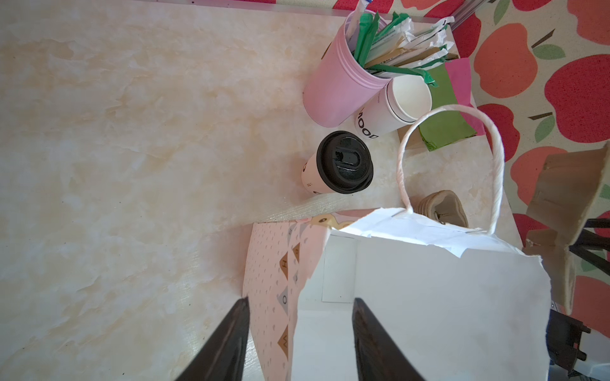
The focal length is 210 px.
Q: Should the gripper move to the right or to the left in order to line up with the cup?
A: right
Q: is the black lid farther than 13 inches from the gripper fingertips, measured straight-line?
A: no
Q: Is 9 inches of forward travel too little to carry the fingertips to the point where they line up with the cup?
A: yes
